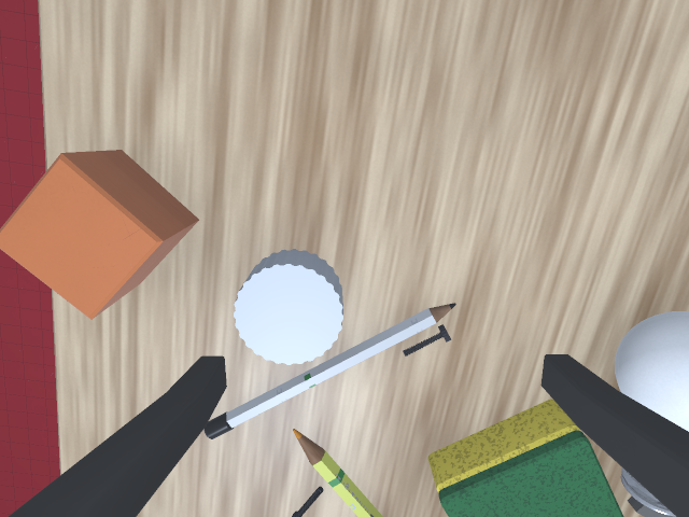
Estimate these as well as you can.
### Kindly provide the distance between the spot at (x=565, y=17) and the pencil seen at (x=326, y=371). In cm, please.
Best guess: 15.9 cm.

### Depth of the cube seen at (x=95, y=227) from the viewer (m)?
It's 0.125 m away.

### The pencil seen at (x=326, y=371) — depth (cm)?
Looks like 17.4 cm.

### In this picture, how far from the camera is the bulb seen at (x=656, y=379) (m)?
Estimated at 0.147 m.

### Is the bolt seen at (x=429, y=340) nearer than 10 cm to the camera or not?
no

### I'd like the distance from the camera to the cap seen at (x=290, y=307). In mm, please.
Roughly 151 mm.

